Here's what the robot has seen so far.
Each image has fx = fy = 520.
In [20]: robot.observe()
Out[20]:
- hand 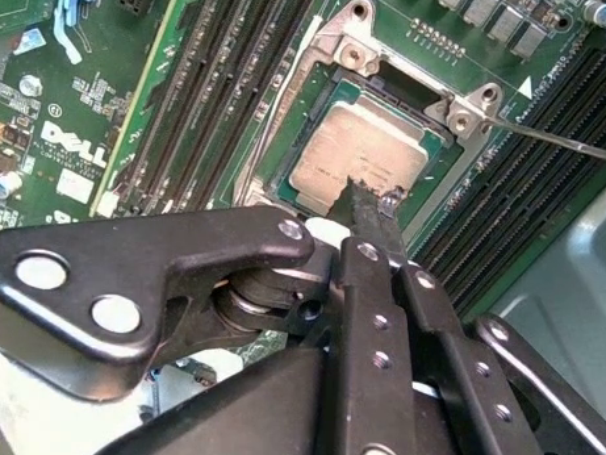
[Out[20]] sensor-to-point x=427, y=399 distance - 8.8 cm
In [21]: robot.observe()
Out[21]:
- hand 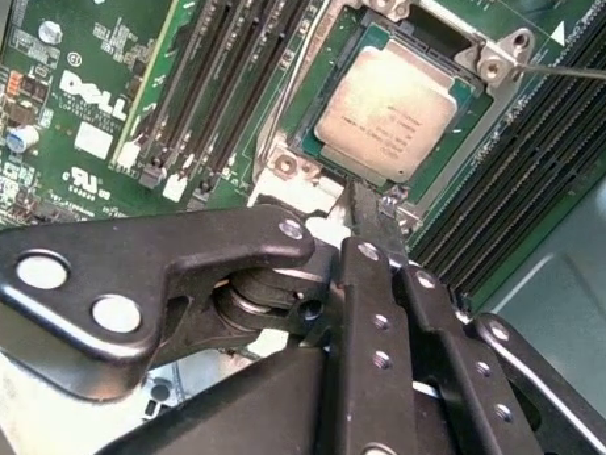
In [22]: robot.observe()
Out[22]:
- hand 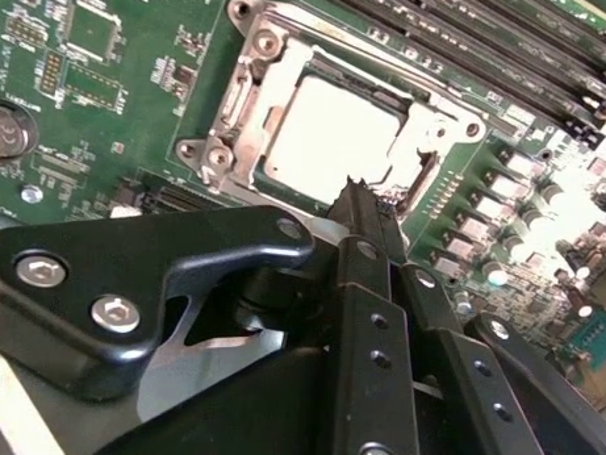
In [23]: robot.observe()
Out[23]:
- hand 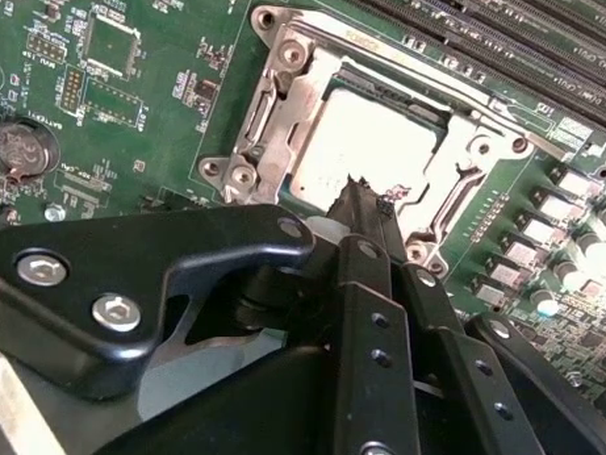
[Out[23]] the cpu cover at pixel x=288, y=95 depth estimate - 17.1 cm
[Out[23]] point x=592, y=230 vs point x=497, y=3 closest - Point x=497, y=3
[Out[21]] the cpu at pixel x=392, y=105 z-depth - 19.0 cm
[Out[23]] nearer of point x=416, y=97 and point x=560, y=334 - Point x=416, y=97
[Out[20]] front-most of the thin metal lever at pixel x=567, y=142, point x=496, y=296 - The thin metal lever at pixel x=567, y=142
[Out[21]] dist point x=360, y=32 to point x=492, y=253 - 10.9 cm
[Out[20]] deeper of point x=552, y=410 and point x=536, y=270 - Point x=536, y=270
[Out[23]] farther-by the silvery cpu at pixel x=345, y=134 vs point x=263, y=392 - 9.9 cm
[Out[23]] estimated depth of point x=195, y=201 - 19.8 cm
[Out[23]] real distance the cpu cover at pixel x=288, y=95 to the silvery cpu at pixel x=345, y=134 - 2.2 cm
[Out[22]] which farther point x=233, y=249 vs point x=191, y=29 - Point x=191, y=29
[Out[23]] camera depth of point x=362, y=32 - 16.5 cm
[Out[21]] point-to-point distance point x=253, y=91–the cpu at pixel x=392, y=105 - 5.2 cm
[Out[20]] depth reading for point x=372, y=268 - 11.1 cm
